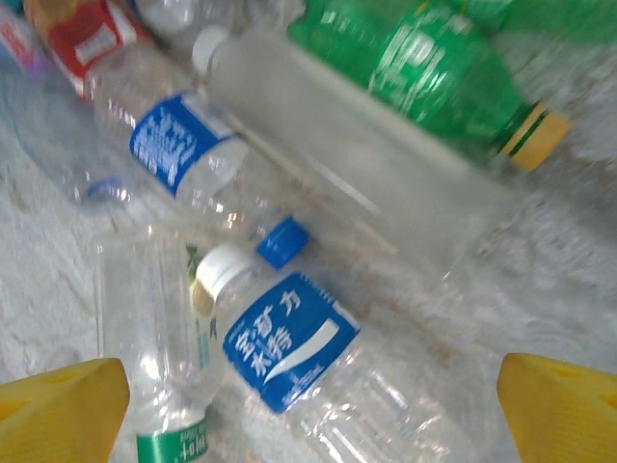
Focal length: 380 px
### In a top-to-bottom list of what's in the photo, would the white cap at pixel (228, 259) be placed ahead of the green bottle at pixel (412, 52)?
No

### Panning which way, left or right, would be sensible if you want the green bottle at pixel (412, 52) centred in the shot?
Right

### If a robot sorting these two by position mixed up its rule and ordered them right-to-left instead of left-to-right, which comes first, the white cap at pixel (228, 259) or the green bottle at pixel (412, 52)?
The green bottle

### Reading the picture as a north-up map, is the green bottle at pixel (412, 52) further north than the white cap at pixel (228, 259)?
Yes

